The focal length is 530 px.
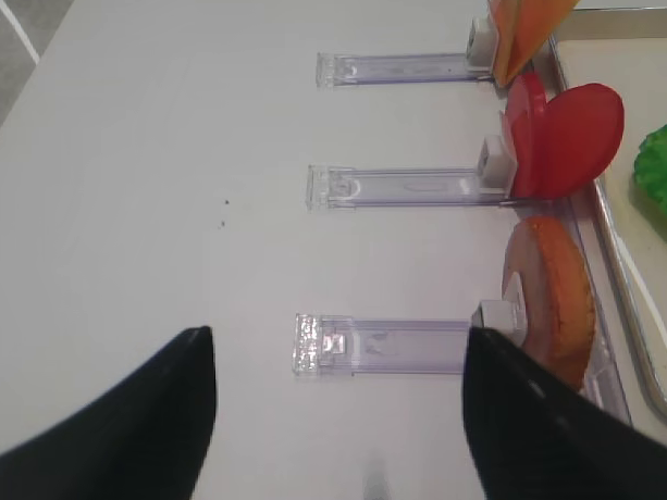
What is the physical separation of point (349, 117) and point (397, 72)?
7.0cm

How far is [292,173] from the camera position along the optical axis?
0.415 metres

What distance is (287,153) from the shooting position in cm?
42.7

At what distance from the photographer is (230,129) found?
446mm

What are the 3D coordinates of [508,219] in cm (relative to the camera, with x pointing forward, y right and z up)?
(38.0, 12.5, 2.2)

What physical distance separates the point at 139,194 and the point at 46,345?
0.418ft

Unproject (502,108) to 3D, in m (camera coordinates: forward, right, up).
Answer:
(0.441, 0.141, 0.119)

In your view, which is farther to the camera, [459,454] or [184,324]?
[184,324]

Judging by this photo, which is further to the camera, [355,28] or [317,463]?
[355,28]

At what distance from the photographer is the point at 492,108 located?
1.450 feet

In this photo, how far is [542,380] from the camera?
92 mm

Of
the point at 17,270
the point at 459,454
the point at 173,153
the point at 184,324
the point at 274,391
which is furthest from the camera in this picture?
the point at 173,153

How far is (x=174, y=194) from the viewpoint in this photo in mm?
411

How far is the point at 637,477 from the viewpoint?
6.5 centimetres

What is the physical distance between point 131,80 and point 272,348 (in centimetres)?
30.6

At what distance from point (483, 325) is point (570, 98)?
0.532 ft

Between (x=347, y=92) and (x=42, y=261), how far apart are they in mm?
275

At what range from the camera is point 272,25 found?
1.723 feet

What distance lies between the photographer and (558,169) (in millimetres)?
345

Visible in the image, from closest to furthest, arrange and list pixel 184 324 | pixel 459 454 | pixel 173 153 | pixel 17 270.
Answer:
pixel 459 454, pixel 184 324, pixel 17 270, pixel 173 153

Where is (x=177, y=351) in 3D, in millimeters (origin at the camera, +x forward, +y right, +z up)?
(104, -30, -19)

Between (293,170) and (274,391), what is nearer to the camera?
(274,391)

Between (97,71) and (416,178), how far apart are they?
1.065 feet
